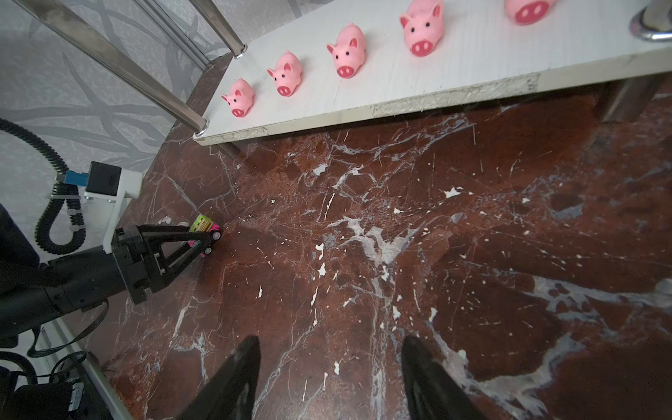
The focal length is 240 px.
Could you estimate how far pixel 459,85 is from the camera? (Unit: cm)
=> 17.7 cm
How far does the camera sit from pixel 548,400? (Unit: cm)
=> 14.0 cm
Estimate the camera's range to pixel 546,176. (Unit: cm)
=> 18.4 cm
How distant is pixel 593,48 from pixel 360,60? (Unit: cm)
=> 16.4 cm
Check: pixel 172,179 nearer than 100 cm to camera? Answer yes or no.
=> Yes
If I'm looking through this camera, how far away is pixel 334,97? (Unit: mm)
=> 244 mm
